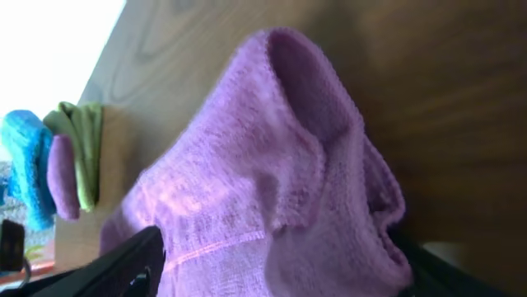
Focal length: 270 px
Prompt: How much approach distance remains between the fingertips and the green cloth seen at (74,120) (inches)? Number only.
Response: 11.8

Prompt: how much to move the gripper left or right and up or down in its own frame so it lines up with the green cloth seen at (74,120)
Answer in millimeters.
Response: left by 279 / down by 56

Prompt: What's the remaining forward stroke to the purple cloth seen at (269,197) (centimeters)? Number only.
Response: 1.7

